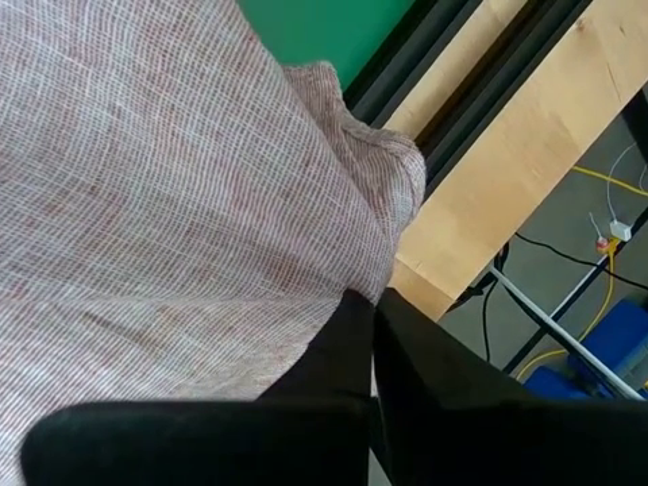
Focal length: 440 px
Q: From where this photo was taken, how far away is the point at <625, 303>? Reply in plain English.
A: The point at <625, 303> sits about 200.8 cm away.
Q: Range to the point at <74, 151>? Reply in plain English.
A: Around 13.2 cm.
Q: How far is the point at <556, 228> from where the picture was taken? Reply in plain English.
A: About 162.5 cm from the camera.
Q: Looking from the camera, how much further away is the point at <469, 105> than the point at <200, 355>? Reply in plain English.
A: by 9.8 cm
